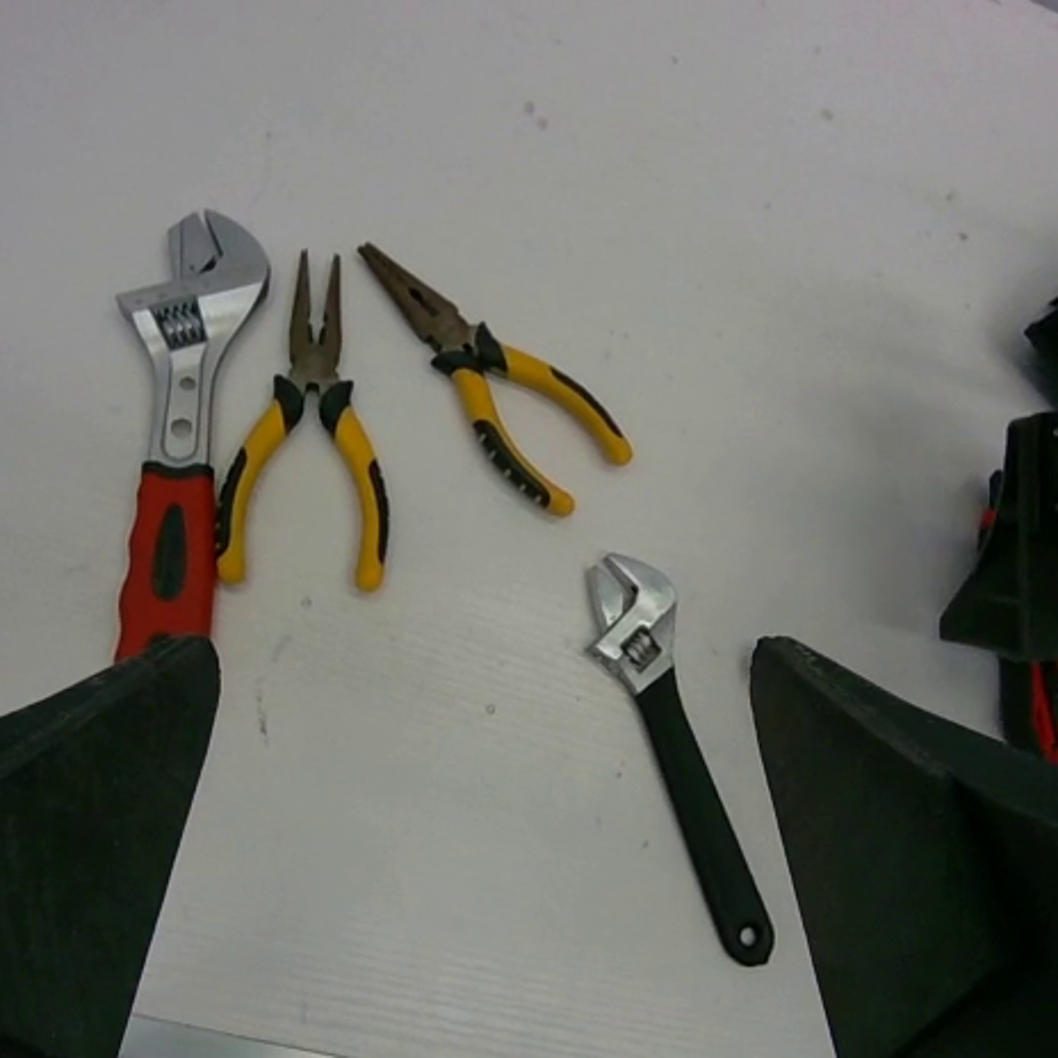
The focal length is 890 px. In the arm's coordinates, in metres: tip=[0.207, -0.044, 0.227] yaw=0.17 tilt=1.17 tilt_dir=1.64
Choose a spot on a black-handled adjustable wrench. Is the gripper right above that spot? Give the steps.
Black-handled adjustable wrench: at (676, 755)
Spot straight below the gripper: (382, 748)
Gap right in the image ~ 0.128 m
Gap up in the image ~ -0.004 m
Image right, in the arm's axes = (cos(yaw), sin(yaw)) = (cos(0.17), sin(0.17)) = (0.986, 0.169)
Image up, in the arm's axes = (-sin(yaw), cos(yaw)) = (-0.169, 0.986)
Move = gap right * image right + gap up * image up = 0.128 * (0.986, 0.169) + (-0.004) * (-0.169, 0.986) = (0.127, 0.018) m
New position = tip + move = (0.207, -0.044) + (0.127, 0.018) = (0.334, -0.026) m
Distance to move = sqrt(0.127**2 + 0.018**2) = 0.128 m
Lined up (within 0.02 m)? 0.128 >= 0.02, so no
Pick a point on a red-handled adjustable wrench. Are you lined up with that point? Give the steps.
Red-handled adjustable wrench: at (174, 468)
Spot straight below the gripper: (382, 748)
Gap right in the image ~ -0.091 m
Gap up in the image ~ 0.112 m
Image right, in the arm's axes = (cos(yaw), sin(yaw)) = (cos(0.17), sin(0.17)) = (0.986, 0.169)
Image up, in the arm's axes = (-sin(yaw), cos(yaw)) = (-0.169, 0.986)
Move = gap right * image right + gap up * image up = -0.091 * (0.986, 0.169) + 0.112 * (-0.169, 0.986) = (-0.109, 0.095) m
New position = tip + move = (0.207, -0.044) + (-0.109, 0.095) = (0.098, 0.051) m
Distance to move = sqrt((-0.109)**2 + 0.095**2) = 0.145 m
Lined up (within 0.02 m)? 0.145 >= 0.02, so no
